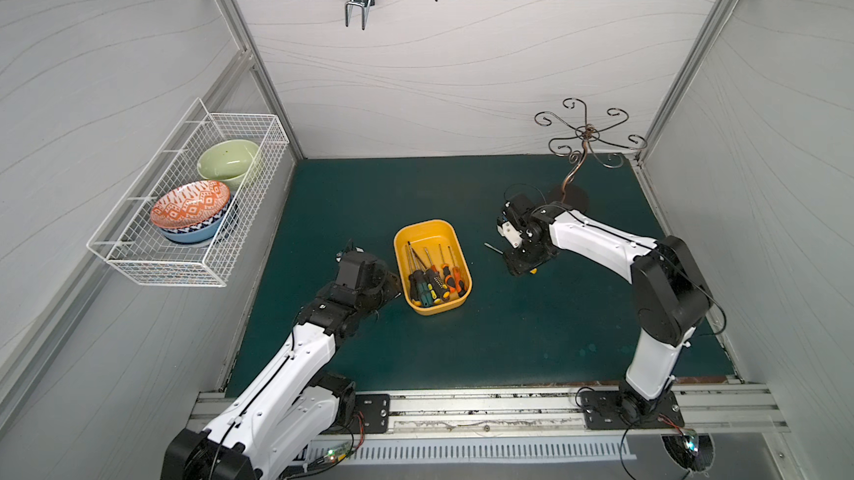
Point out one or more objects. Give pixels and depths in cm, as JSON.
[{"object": "black yellow handle screwdriver", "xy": [414, 276], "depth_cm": 92.0}, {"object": "orange black grip screwdriver", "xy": [459, 286], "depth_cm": 90.6}, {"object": "black yellow dotted screwdriver", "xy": [438, 284], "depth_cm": 89.0}, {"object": "green handle screwdriver", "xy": [420, 280], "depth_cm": 90.9}, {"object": "white vent grille", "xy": [503, 449], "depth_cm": 71.5}, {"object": "aluminium base rail", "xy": [532, 415], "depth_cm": 75.8}]
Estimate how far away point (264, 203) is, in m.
0.722
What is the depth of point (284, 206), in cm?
111.1
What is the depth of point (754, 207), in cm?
80.8
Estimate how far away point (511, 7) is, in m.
0.888
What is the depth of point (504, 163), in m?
1.233
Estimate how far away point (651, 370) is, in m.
0.598
